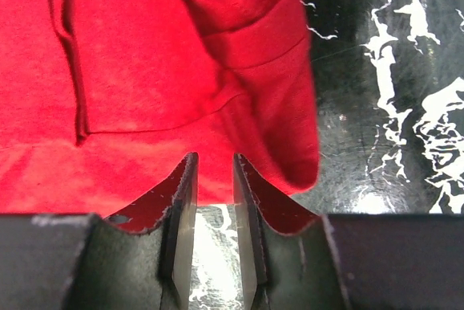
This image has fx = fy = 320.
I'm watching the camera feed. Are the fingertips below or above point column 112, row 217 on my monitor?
Above
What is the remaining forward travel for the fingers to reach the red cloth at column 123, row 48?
Approx. 4.9 cm
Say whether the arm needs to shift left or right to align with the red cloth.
Left
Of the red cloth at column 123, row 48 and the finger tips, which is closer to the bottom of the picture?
The finger tips
